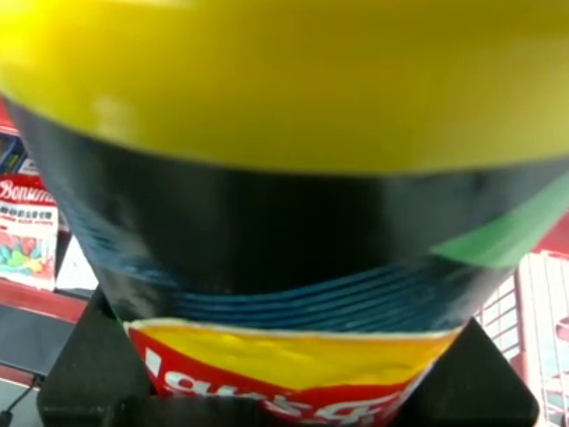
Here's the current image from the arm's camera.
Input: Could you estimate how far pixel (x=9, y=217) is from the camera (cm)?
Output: Close to 63.5 cm.
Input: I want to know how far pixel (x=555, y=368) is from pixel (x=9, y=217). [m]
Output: They're about 0.692 m apart.
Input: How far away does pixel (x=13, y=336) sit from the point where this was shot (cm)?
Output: Close to 94.1 cm.
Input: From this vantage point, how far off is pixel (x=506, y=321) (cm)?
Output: Close to 53.5 cm.
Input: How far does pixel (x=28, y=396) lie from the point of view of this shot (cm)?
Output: I'd say 95.0 cm.
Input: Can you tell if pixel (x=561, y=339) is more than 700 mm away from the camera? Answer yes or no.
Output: No.
